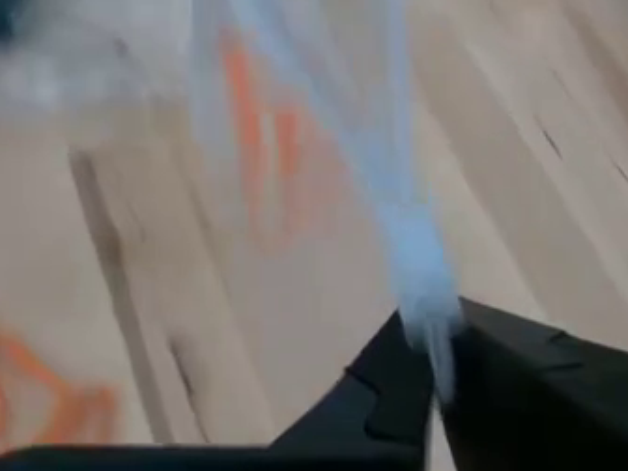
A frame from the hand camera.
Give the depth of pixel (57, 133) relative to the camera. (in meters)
0.293
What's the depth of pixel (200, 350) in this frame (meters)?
0.256
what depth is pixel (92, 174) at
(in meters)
0.286
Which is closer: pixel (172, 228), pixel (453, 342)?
pixel (453, 342)
